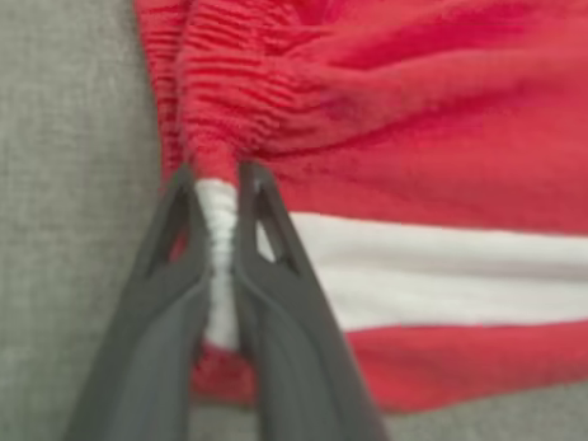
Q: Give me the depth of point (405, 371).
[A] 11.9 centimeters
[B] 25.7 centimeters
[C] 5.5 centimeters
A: A
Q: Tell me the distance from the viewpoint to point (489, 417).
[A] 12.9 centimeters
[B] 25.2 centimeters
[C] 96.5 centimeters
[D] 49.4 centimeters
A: A
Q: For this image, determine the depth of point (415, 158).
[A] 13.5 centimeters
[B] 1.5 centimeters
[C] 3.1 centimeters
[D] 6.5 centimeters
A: A
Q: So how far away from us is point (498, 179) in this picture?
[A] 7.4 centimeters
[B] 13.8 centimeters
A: B
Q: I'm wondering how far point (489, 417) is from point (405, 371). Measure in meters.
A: 0.022 meters.
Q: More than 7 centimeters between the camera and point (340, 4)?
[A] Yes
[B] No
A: A
